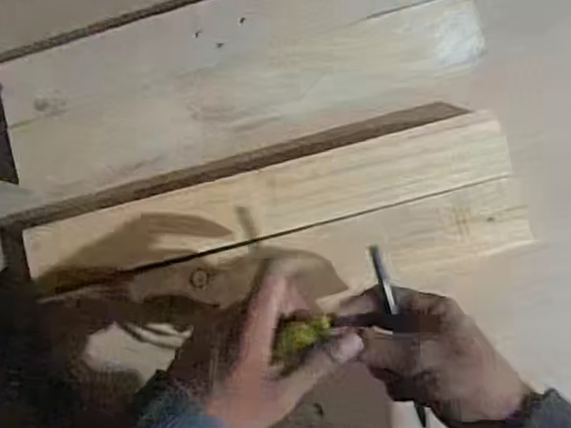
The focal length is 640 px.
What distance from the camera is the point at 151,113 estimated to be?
0.583 meters

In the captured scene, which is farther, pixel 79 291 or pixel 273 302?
pixel 79 291

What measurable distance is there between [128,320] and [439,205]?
0.288 m

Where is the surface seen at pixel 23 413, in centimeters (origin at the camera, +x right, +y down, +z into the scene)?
(-24.1, 18.3, 58.9)

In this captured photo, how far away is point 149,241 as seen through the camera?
0.564 m

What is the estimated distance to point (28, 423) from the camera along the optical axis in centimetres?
58.5

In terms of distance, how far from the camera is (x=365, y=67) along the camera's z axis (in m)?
0.579

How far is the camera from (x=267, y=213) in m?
0.558

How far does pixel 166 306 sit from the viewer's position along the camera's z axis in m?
0.567

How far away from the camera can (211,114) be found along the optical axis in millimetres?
583

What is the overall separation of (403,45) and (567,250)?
0.232 m

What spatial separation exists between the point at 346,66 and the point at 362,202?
12.8 centimetres

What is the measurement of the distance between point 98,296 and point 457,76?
371 mm

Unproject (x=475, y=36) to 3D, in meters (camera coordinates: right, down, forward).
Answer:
(0.162, -0.152, 0.549)

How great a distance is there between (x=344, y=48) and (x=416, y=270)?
0.206 metres

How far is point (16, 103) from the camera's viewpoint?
572 mm

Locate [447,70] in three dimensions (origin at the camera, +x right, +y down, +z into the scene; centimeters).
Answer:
(14.1, -12.6, 56.2)

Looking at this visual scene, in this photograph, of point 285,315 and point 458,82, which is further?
point 458,82

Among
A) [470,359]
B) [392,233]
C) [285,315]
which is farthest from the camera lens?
[392,233]

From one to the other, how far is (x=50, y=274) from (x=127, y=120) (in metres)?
0.156

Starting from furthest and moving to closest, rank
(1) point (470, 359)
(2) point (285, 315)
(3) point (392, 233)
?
(3) point (392, 233) → (2) point (285, 315) → (1) point (470, 359)

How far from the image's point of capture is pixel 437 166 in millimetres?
546

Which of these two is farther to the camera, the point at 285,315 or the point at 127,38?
the point at 127,38
